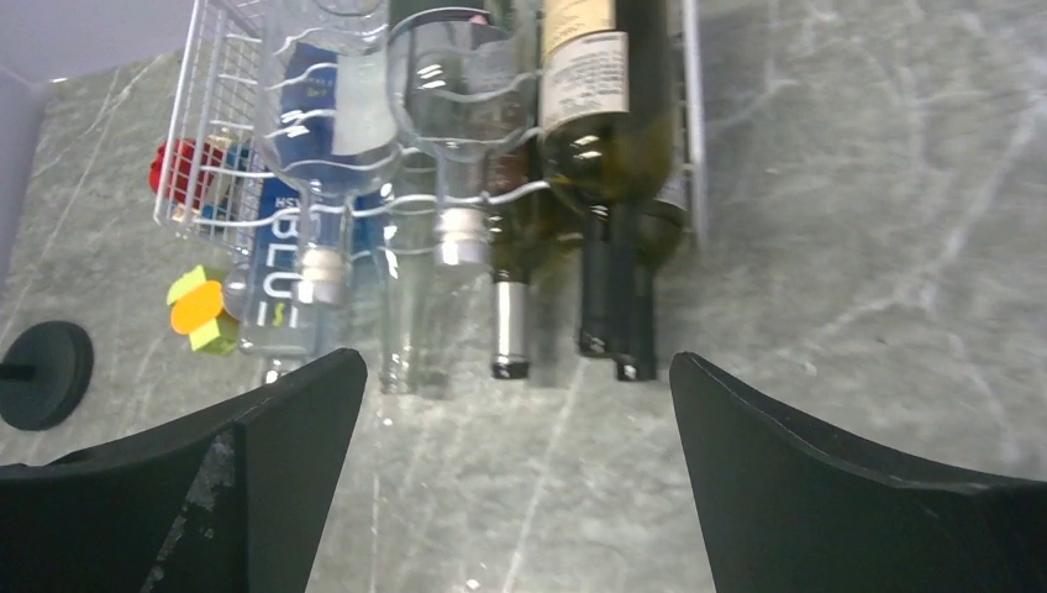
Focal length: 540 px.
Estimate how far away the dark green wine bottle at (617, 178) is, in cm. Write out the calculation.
True size ~ 6.4 cm
Opposite edges: (546, 178), (666, 178)
Size in the image = 666 - 546 = 120 px
Distance from the camera = focal length * true size / size in the image = 540 * 6.4 / 120 = 28.8 cm
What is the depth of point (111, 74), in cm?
66.5
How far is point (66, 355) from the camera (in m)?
0.55
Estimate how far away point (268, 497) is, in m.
0.10
